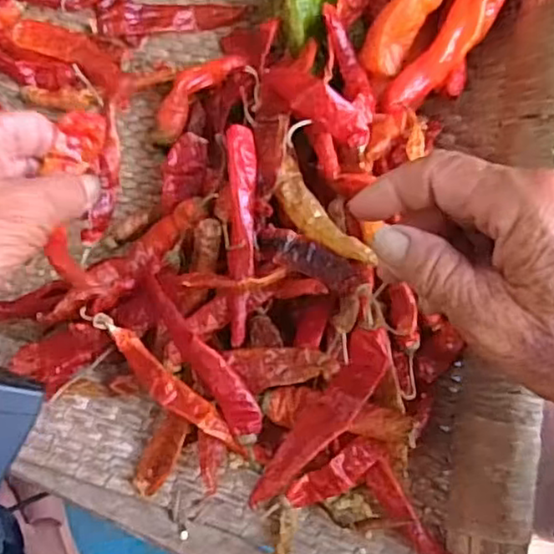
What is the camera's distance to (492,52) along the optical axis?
0.382 m

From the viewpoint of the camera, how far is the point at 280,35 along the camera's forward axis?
1.292ft

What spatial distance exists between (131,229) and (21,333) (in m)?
0.084

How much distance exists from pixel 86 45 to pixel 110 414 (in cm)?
22.9

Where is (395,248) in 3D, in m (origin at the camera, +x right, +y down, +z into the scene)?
(0.044, -0.011, 0.246)

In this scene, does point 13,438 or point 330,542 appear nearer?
point 13,438

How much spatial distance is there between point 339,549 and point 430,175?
194mm

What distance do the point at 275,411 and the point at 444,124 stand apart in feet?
0.643

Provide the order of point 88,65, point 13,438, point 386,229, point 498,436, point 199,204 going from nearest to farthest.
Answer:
point 386,229
point 13,438
point 498,436
point 199,204
point 88,65

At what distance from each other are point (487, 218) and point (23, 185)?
0.644 ft

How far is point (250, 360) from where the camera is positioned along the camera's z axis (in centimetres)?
32.7

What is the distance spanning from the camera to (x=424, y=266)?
23.7 cm

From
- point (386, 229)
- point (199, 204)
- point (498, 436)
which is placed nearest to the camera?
point (386, 229)

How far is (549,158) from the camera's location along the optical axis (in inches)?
12.82

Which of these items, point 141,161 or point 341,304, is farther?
point 141,161

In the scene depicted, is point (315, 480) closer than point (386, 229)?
No

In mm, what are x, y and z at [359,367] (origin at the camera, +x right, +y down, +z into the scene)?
(40, 44, 318)

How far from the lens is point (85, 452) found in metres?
0.340

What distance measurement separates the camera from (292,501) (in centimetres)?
32.0

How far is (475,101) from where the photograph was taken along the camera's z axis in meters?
0.380

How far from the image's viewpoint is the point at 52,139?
12.99 inches

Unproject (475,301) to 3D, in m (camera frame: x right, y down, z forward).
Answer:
(0.068, 0.008, 0.224)

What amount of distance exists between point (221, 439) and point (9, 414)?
0.322 feet
